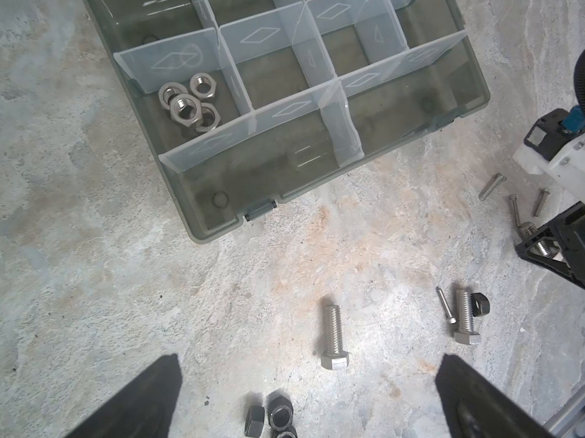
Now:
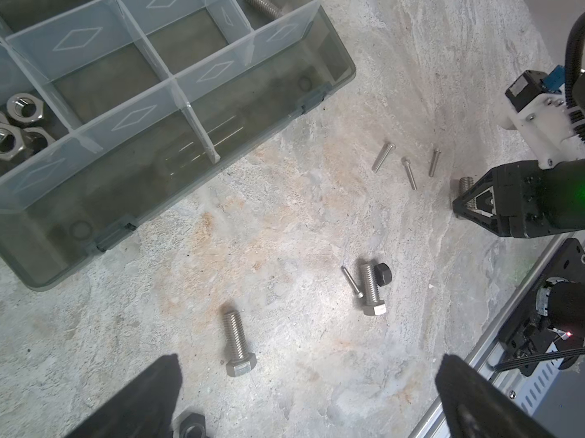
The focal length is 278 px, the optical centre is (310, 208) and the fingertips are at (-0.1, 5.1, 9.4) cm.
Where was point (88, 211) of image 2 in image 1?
[227, 184]
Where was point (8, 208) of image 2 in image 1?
[178, 167]
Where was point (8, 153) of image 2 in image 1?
[188, 121]
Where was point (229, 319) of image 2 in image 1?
[330, 312]
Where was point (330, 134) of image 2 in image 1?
[443, 155]
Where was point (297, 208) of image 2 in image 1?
[403, 220]
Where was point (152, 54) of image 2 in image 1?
[321, 56]
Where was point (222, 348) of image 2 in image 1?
[317, 339]
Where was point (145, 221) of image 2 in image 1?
[280, 202]
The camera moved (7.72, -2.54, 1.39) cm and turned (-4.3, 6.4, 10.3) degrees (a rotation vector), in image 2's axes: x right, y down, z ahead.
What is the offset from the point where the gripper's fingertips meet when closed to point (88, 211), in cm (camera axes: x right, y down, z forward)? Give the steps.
Match in image 1: (227, 184)
Lens distortion: small
Without the rotation = (227, 184) rotated by (4.3, -6.4, -10.3) degrees = (186, 180)
Shift in x = 186 - 88 = 98 px
Pixels from centre = 186 - 310 = -124 px
Depth = (focal length · move right - pixels from centre · move ahead) / shift = (278 · 7.72 - (-124) · 1.39) / 98 = (2146.16 - (-172.36)) / 98 = 2318.52 / 98 = 23.7 cm
Right of the camera ≈ -18.9 cm
Down from the camera ≈ 0.1 cm
From the fingertips = (right, down, depth) - fingertips = (-18.9, 0.1, 23.7) - (-0.1, 5.1, 9.4) = (-18.8, -5.0, 14.3) cm
Would the fingertips close on that exact spot? no
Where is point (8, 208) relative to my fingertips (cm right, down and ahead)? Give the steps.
Match in image 1: (178, 167)
Lens distortion: small
Without the rotation = (178, 167) rotated by (4.3, -6.4, -10.3) degrees = (128, 171)
Shift in x = 128 - 8 = 120 px
Pixels from centre = 128 - 310 = -182 px
Depth = (focal length · move right - pixels from centre · move ahead) / shift = (278 · 7.72 - (-182) · 1.39) / 120 = (2146.16 - (-252.98)) / 120 = 2399.14 / 120 = 20.0 cm
Right of the camera = (x - centre x) · depth / focal length = (8 - 310) · 20.0 / 278 = -21.7 cm
Down from the camera = (y - centre y) · depth / focal length = (208 - 208) · 20.0 / 278 = 0.0 cm
From the fingertips = (right, down, depth) - fingertips = (-21.7, 0.0, 20.0) - (-0.1, 5.1, 9.4) = (-21.6, -5.1, 10.6) cm
Would the fingertips close on that exact spot? no
